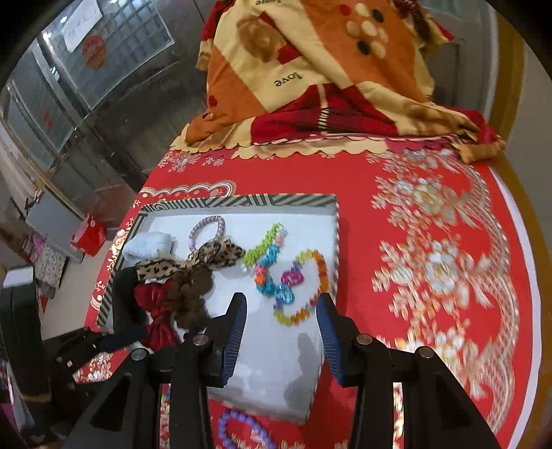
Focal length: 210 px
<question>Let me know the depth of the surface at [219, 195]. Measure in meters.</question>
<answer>0.329 m.</answer>
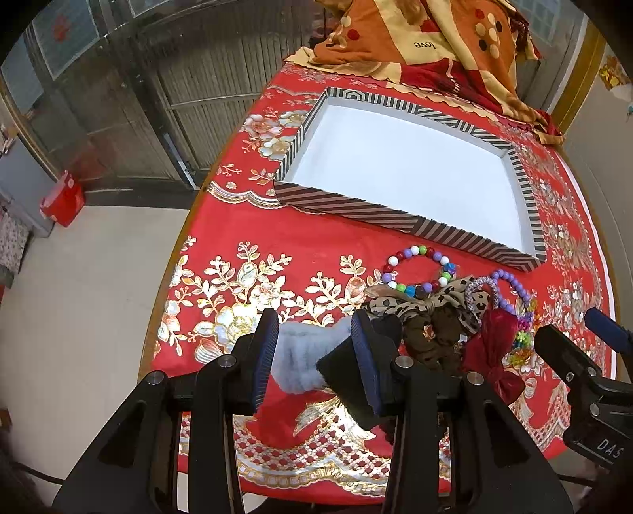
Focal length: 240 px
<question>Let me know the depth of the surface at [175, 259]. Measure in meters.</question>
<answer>0.227 m.</answer>
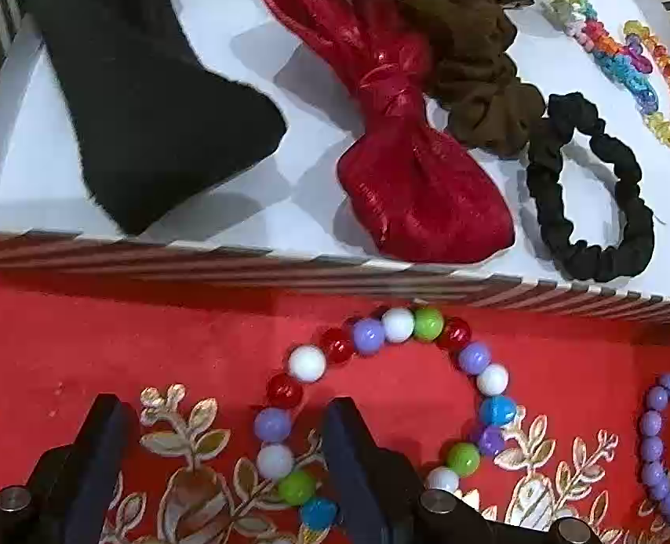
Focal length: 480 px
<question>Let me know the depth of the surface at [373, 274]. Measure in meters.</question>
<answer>0.109 m.</answer>
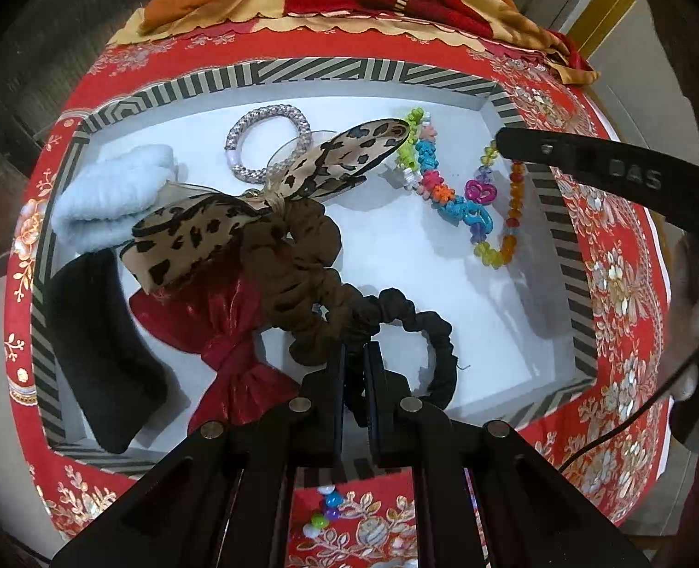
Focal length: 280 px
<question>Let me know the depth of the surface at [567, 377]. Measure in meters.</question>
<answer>0.135 m.</answer>
